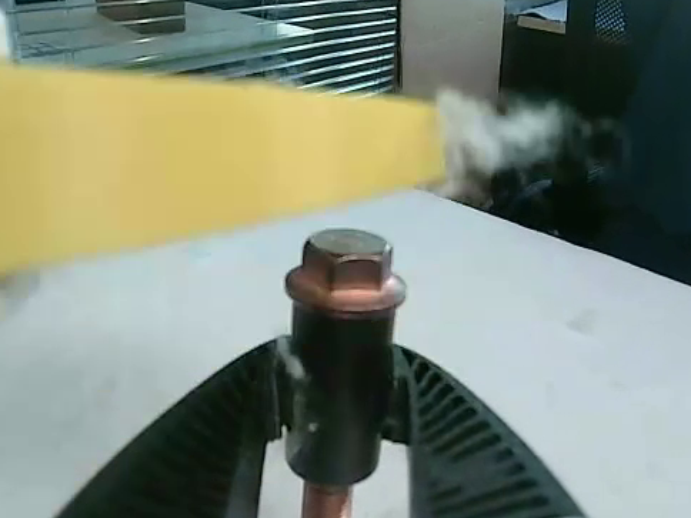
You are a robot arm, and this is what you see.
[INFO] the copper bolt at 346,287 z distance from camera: 12 centimetres
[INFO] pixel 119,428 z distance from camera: 28 centimetres
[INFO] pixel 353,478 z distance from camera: 13 centimetres
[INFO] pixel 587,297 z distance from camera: 39 centimetres
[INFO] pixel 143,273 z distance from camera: 39 centimetres
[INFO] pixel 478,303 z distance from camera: 38 centimetres
